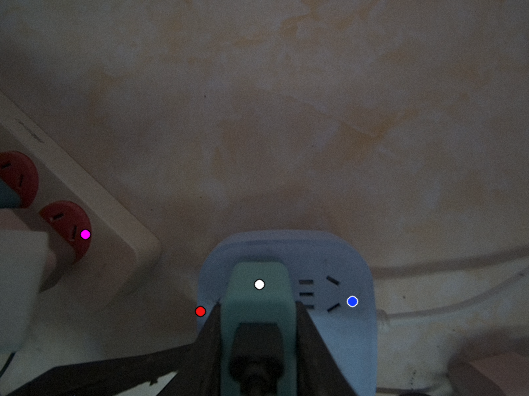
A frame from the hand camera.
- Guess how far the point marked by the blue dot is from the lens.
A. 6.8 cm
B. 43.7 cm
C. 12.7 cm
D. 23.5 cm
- C
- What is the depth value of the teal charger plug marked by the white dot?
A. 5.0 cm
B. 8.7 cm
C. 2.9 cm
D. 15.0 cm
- B
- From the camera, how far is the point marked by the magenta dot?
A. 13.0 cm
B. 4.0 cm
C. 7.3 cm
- A
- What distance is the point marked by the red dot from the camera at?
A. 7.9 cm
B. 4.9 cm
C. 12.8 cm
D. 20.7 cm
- C
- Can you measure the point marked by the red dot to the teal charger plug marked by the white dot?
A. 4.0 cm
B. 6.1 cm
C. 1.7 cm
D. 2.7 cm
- B
